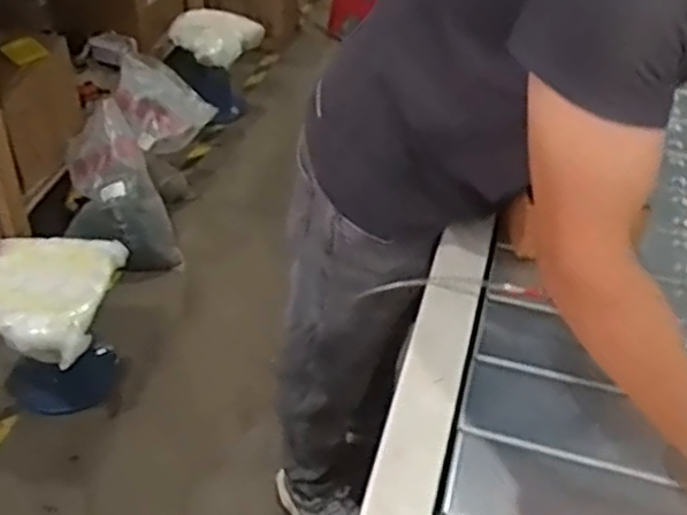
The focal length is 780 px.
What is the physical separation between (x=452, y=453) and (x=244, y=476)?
0.892m

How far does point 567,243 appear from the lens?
666 mm

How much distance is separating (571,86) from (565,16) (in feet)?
0.184

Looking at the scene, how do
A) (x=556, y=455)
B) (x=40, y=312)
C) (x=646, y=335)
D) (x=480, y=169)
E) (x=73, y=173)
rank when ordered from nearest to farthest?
(x=646, y=335) → (x=556, y=455) → (x=480, y=169) → (x=40, y=312) → (x=73, y=173)

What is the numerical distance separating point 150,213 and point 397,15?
4.279 ft

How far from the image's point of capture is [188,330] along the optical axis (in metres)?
1.992

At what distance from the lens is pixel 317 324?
1084mm

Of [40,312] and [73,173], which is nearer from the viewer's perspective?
[40,312]

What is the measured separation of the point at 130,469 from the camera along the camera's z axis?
5.196 feet

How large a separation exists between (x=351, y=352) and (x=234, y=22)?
1.773 metres

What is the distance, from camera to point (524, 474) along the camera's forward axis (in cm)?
77.6

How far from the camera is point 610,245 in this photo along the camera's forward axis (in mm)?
661

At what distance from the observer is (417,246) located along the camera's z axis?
1017 mm

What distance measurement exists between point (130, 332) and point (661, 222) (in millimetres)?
1284

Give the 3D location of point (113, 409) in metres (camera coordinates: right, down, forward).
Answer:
(-0.508, 0.336, 1.707)

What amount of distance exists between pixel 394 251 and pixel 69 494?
949 mm

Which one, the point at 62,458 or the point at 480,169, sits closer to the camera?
the point at 480,169

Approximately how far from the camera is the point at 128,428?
66.00 inches

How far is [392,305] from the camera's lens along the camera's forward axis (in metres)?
1.041

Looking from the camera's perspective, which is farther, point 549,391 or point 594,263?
point 549,391

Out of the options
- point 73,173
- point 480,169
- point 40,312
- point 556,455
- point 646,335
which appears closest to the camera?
point 646,335

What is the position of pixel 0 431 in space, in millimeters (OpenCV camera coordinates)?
(-735, 374, 1649)

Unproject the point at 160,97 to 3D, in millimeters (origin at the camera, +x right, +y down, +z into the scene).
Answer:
(-538, -472, 2283)
